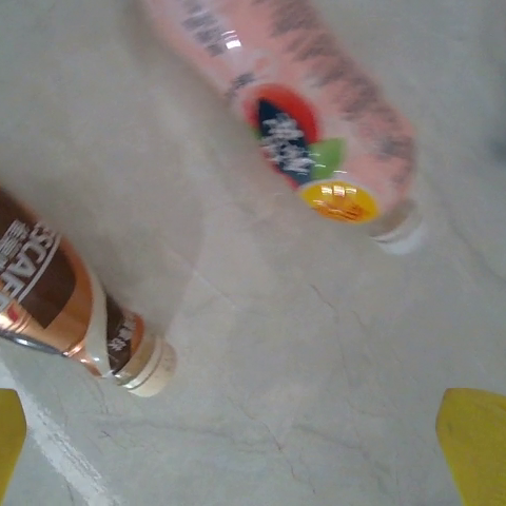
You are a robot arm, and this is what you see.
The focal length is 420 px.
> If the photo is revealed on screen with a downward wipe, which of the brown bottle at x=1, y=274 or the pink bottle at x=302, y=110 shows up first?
The pink bottle
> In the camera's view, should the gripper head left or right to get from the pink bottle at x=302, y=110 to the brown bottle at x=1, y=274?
Left
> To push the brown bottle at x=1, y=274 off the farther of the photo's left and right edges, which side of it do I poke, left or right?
Left
